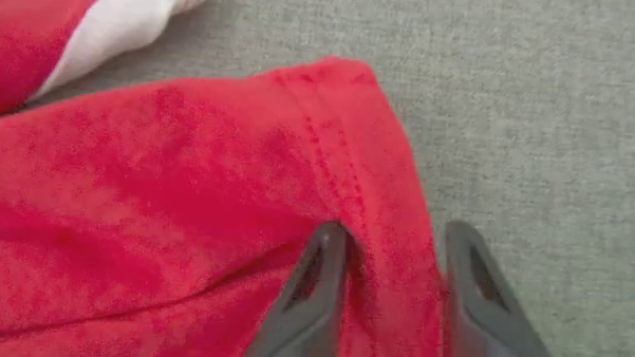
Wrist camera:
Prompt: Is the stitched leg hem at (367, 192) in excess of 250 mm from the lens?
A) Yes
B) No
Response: B) No

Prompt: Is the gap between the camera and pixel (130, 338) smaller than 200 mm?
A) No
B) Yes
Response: B) Yes

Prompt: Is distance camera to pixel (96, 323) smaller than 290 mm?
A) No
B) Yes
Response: B) Yes

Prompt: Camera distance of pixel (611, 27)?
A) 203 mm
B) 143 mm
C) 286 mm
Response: B) 143 mm

